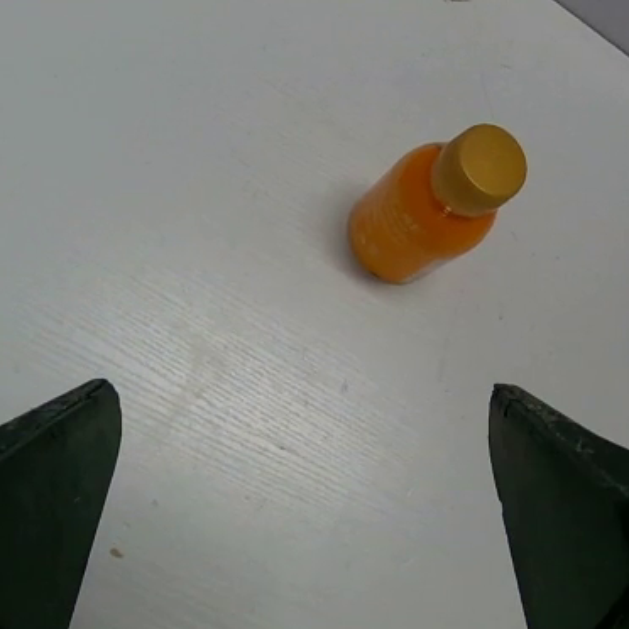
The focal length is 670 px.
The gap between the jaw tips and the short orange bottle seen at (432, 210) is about 0.21 m.
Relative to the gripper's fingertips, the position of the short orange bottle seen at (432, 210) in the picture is higher.
